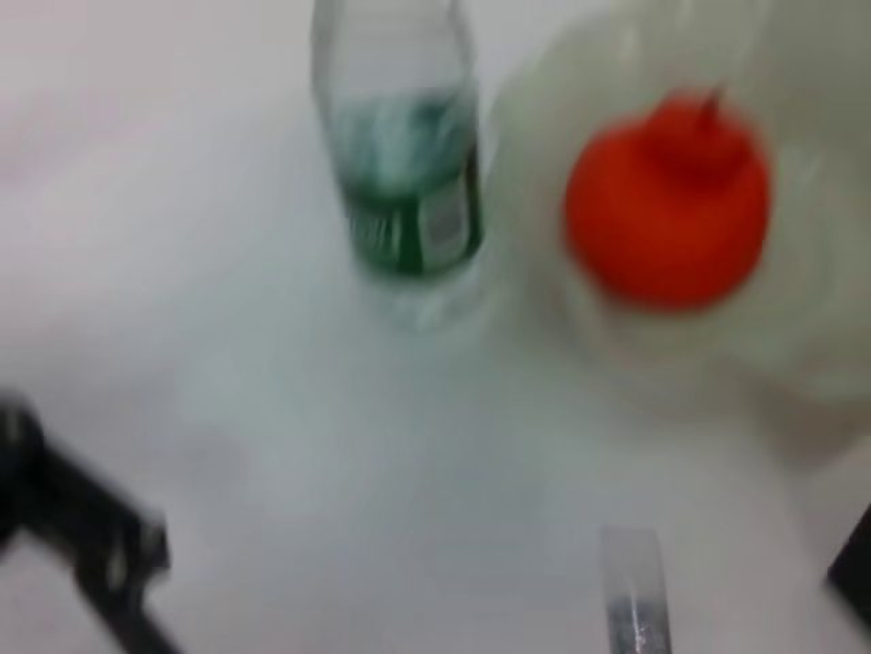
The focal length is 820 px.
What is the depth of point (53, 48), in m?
0.528
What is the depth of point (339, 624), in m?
0.299
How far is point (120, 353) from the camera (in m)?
0.382
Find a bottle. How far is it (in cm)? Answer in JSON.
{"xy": [395, 85], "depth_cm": 27.7}
